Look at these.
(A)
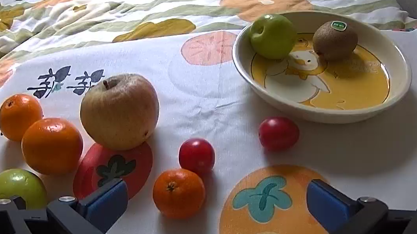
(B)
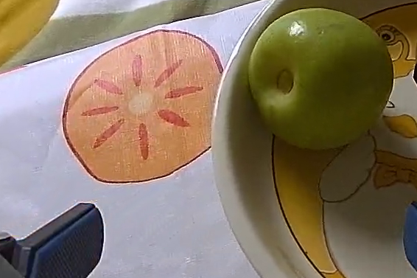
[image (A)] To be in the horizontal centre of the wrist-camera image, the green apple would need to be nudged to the left.
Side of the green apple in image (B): right.
